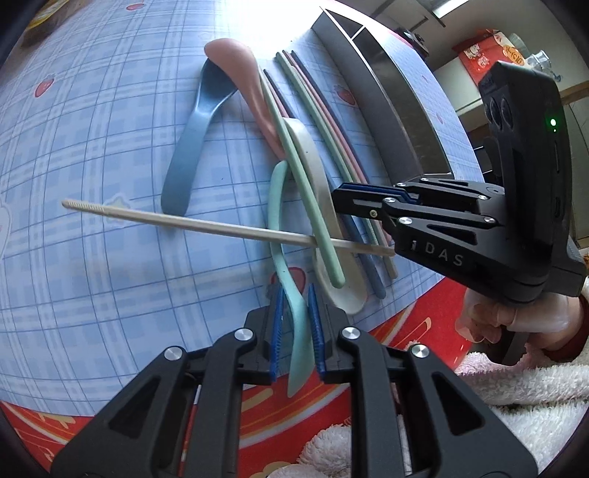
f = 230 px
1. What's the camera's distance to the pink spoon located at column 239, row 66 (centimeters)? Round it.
13 centimeters.
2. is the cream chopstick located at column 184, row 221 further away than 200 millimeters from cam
No.
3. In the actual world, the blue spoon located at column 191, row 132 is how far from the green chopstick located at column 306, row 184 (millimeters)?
76 millimeters.
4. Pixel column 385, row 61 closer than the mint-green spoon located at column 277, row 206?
No.
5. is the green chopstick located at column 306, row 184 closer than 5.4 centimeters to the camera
No.
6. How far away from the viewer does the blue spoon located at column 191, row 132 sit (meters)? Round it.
0.11 meters.
